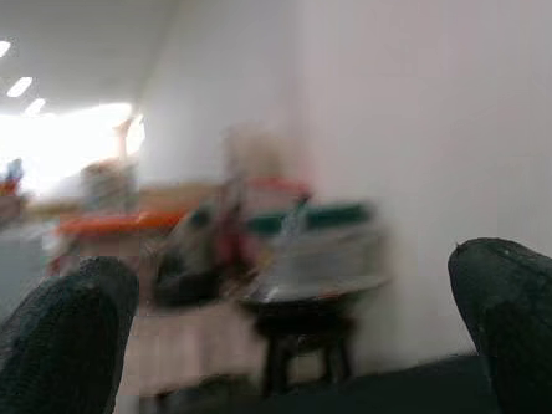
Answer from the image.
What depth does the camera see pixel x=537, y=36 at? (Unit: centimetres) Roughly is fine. 85
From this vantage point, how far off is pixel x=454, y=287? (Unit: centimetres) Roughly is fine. 10
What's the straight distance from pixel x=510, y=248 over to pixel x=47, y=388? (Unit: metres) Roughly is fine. 0.08
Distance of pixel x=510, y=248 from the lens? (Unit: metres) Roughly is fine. 0.09
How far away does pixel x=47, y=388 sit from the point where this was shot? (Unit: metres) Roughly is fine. 0.06
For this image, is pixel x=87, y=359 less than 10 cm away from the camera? Yes.
